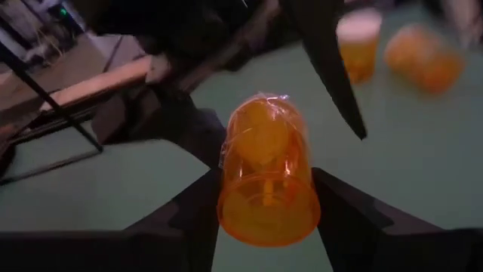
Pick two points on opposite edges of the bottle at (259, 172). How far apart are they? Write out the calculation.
Real span ≈ 3.4 cm
Edge pixels: (224, 178), (308, 164)
Span in the image = √((308 - 224)² + (178 - 164)²) = 85 px
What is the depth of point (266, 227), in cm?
9.2
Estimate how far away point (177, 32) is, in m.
0.117
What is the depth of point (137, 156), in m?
0.345
